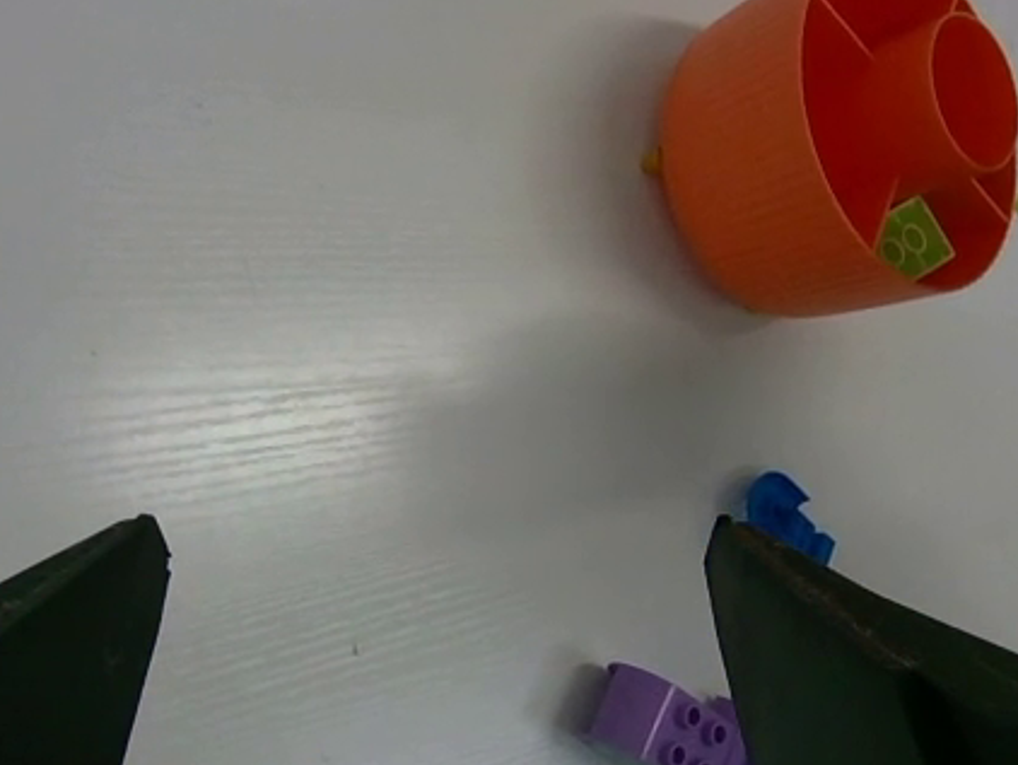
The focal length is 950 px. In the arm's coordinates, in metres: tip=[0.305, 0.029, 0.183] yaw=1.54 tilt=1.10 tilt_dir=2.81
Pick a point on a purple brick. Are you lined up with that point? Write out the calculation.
Purple brick: at (650, 725)
Going straight down, the gripper lands at: (175, 560)
Gap right in the picture ≈ 0.171 m
Gap up in the picture ≈ -0.063 m
Picture right, in the arm's axes = (cos(yaw), sin(yaw)) = (cos(1.54), sin(1.54)) = (0.031, 1.000)
Picture up, in the arm's axes = (-sin(yaw), cos(yaw)) = (-1.000, 0.031)
Move = gap right * picture right + gap up * picture up = 0.171 * (0.031, 1.000) + (-0.063) * (-1.000, 0.031) = (0.068, 0.169) m
New position = tip + move = (0.305, 0.029) + (0.068, 0.169) = (0.373, 0.198) m
Distance to move = sqrt(0.068^2 + 0.169^2) = 0.182 m
Lined up (within 0.02 m)? 0.182 >= 0.02, so no
